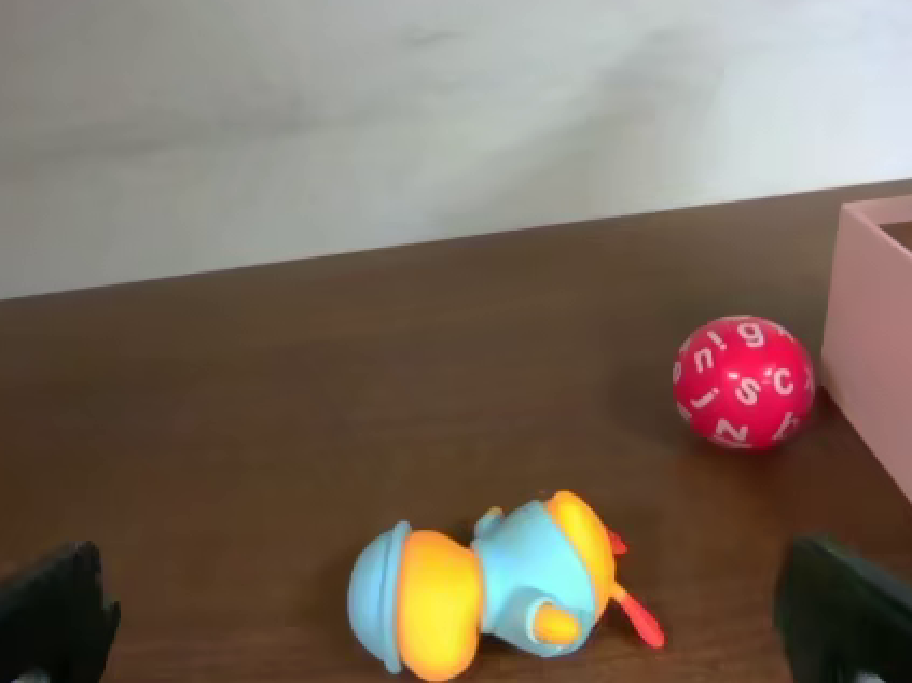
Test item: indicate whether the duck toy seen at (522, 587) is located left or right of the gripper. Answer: right
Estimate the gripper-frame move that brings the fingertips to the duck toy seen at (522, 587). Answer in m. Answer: 0.026 meters right, 0.120 meters down, 0.111 meters forward
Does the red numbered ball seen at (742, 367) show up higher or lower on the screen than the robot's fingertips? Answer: higher
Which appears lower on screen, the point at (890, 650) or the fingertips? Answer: the point at (890, 650)
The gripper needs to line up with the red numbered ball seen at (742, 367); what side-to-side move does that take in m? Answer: 0.133 meters right
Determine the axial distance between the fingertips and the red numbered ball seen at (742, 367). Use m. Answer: about 0.208 meters
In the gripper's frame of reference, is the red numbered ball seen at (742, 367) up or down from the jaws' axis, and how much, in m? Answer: 0.084 meters down
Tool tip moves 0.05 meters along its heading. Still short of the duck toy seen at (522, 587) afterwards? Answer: yes
